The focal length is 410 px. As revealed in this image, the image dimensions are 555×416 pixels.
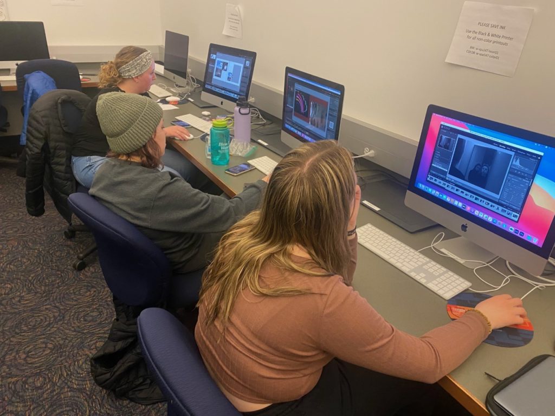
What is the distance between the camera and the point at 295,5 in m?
2.28

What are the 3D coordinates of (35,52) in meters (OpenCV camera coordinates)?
(-2.00, -1.29, 3.35)

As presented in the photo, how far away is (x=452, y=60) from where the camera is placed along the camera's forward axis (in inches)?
61.0

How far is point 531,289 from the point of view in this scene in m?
1.18

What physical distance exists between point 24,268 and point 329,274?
2071 millimetres

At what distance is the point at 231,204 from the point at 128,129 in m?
0.43

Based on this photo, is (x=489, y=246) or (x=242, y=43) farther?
(x=242, y=43)

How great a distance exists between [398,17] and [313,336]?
147cm

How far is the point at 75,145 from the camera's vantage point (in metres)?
1.91

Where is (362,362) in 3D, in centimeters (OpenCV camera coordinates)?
(18, 32, 84)

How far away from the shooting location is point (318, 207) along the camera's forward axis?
2.81ft

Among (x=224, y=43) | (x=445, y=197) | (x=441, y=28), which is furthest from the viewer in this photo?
(x=224, y=43)

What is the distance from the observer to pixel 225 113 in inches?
106

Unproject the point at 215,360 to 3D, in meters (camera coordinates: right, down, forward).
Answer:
(-0.14, 0.35, 0.93)

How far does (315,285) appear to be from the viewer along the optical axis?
83cm

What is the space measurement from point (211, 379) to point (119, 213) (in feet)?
2.52

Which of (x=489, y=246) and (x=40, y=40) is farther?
(x=40, y=40)

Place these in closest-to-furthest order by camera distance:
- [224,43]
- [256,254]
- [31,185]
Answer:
[256,254], [31,185], [224,43]

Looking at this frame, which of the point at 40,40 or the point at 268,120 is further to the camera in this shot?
the point at 40,40

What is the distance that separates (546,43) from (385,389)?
118 cm

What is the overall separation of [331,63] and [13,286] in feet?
6.68

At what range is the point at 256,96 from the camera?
2709 mm

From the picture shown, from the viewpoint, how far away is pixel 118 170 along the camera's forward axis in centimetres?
134
